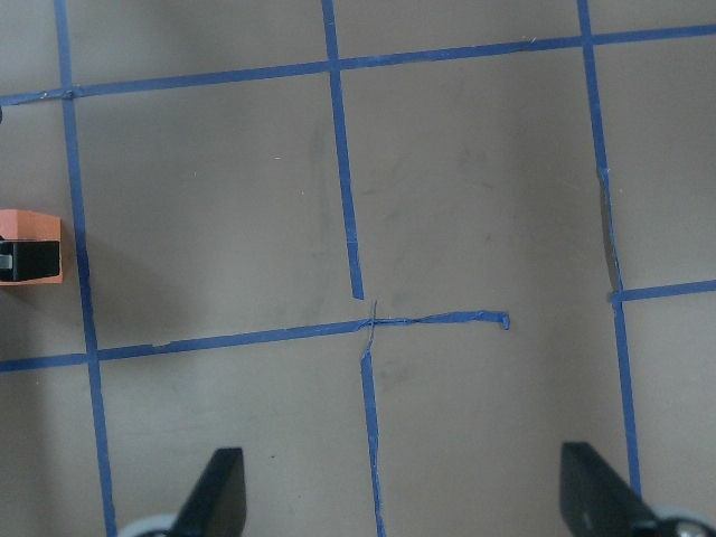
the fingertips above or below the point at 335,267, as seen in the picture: below
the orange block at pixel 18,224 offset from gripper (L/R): left 28.1 cm
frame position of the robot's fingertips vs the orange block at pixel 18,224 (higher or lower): lower
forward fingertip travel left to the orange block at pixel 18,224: 24.9 cm
